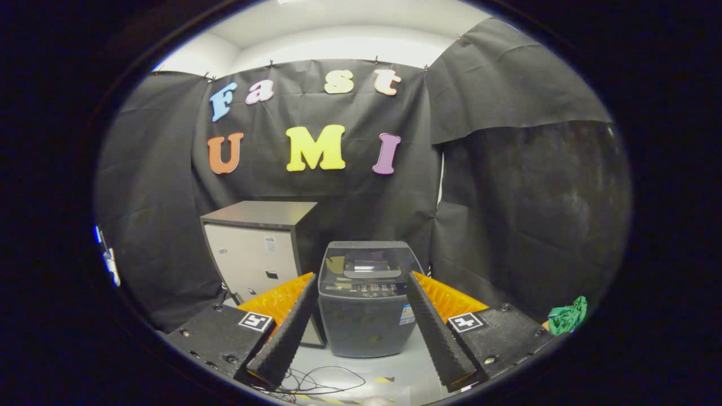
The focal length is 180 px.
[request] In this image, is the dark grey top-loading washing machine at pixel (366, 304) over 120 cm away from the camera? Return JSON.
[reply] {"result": false}
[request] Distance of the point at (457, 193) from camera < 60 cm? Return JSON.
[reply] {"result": false}
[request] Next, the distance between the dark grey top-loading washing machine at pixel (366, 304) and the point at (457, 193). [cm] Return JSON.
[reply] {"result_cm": 80.9}
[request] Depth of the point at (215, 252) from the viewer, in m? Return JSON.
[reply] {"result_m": 0.494}
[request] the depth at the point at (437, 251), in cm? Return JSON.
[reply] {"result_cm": 106.8}
